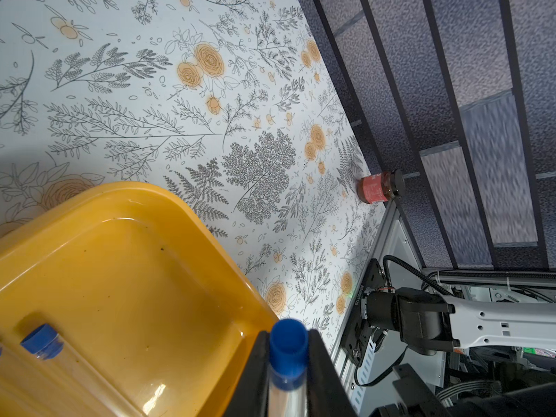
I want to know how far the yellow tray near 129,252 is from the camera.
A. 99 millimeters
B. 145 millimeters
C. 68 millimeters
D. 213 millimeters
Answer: D.
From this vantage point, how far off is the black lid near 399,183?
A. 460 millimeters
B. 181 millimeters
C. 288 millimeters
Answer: A.
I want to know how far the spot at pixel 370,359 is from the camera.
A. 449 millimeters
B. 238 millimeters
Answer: A.
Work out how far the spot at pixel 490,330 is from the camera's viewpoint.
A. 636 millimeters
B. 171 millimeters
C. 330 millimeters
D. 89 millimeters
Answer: C.
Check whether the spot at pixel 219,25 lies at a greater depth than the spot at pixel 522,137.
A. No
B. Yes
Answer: A.
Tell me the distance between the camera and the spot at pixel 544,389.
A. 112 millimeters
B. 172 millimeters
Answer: B.
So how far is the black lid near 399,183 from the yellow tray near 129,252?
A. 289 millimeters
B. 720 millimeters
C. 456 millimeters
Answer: C.
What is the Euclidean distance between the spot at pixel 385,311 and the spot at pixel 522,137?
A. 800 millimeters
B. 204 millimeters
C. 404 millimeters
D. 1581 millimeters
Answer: C.
